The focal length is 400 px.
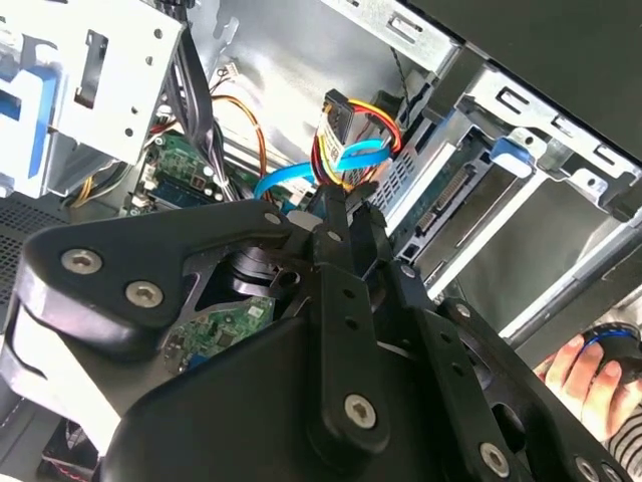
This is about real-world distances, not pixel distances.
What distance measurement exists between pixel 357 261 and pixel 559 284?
0.112 m

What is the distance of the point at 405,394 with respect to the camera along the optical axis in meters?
0.080

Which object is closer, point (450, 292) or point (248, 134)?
point (450, 292)

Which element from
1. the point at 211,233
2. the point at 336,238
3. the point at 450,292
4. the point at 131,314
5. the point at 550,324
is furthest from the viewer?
the point at 450,292

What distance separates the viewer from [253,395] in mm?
65

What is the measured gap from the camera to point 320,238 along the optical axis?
4.53 inches

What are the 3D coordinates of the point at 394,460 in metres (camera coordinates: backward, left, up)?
(-0.065, -0.012, -0.036)

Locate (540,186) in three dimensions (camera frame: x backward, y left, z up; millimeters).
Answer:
(-252, -141, 34)

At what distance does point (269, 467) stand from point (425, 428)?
0.108 ft

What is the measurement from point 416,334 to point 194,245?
0.055 meters

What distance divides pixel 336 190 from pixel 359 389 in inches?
3.67

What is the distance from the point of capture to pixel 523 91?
138 mm

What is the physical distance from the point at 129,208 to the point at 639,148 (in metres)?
0.344

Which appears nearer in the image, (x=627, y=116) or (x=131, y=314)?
(x=131, y=314)

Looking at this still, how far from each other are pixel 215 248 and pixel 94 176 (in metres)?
0.289

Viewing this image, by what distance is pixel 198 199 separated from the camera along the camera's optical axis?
32.4 cm

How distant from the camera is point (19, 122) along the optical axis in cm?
14.7

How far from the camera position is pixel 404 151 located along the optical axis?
0.732 ft

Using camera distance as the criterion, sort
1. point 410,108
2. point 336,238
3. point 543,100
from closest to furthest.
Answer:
point 336,238
point 543,100
point 410,108

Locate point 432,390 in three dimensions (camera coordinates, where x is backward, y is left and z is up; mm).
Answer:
(-79, -23, -30)

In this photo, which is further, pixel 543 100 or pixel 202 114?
pixel 202 114

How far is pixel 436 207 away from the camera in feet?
0.598

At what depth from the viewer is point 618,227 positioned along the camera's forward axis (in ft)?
0.552
